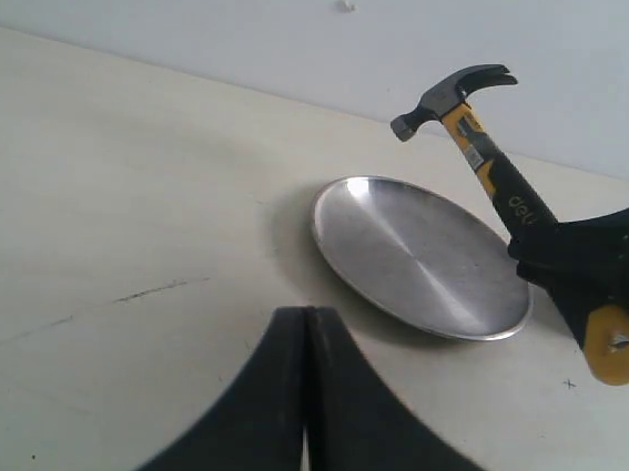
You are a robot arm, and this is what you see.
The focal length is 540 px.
What depth does the camera see pixel x=406, y=74 at? A rough figure will do.
Answer:
27 inches
Please identify which of pixel x=165, y=104 and pixel x=546, y=430 is nearest the camera.
Answer:
Pixel x=546, y=430
So how far is pixel x=406, y=74 from pixel x=571, y=39? A rough figure will do.
Answer:
8 inches
